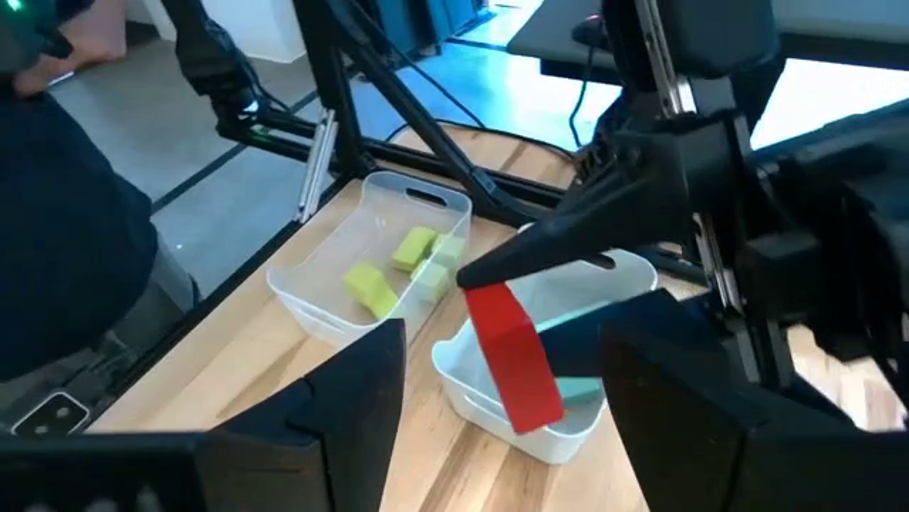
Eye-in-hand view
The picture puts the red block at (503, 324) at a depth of 120 mm.
